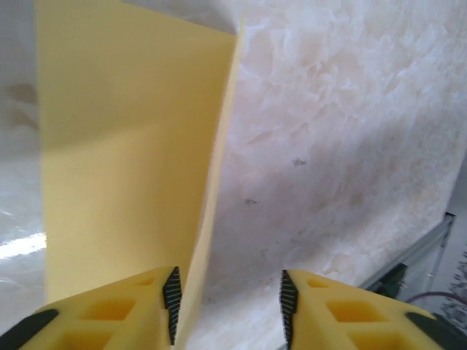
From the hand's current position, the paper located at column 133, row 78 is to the left.
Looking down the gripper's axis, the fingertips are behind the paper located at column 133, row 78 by 7 cm.
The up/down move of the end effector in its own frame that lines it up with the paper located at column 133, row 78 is 6 cm up.
